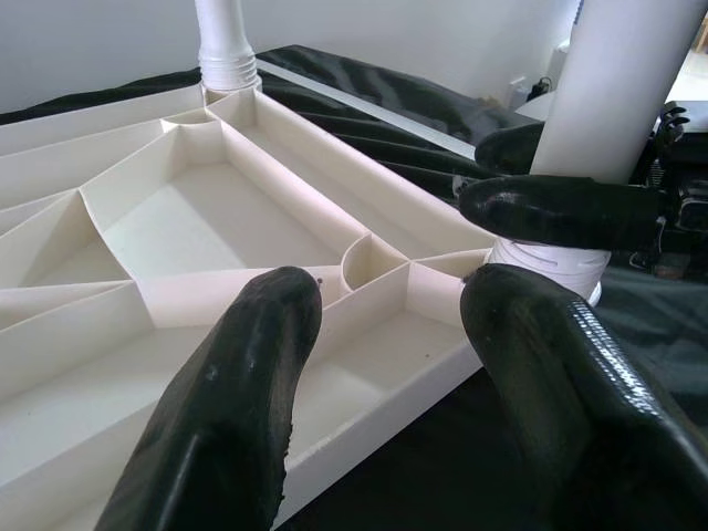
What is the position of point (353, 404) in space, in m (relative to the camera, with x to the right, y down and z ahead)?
(-0.002, 0.056, 0.183)

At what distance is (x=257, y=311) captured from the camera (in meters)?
0.08

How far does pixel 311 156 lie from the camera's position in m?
0.33

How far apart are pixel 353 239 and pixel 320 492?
0.13 metres

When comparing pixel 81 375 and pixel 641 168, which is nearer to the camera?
pixel 641 168

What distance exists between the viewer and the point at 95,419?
0.18 m

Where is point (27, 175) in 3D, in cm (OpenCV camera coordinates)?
(-19.7, -5.5, 26.6)

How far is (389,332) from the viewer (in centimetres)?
21.2

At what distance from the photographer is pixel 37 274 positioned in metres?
0.22

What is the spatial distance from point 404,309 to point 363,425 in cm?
6.8

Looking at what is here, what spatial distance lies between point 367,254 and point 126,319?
0.12 m

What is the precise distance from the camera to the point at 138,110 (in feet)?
1.08

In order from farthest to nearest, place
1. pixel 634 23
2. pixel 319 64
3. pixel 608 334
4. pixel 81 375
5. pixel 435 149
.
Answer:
pixel 319 64
pixel 435 149
pixel 81 375
pixel 634 23
pixel 608 334

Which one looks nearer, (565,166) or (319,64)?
(565,166)

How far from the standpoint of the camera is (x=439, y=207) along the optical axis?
0.836 ft

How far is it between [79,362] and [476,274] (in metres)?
0.18

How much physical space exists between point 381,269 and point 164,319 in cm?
10.7

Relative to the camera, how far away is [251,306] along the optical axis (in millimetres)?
78

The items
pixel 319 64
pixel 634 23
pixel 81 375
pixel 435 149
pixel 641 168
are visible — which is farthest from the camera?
pixel 319 64

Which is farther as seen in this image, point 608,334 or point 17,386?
point 17,386

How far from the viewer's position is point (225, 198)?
0.29m

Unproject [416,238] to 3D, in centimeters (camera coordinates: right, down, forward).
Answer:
(3.5, -1.7, 27.1)

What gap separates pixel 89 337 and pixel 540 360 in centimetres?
19.5
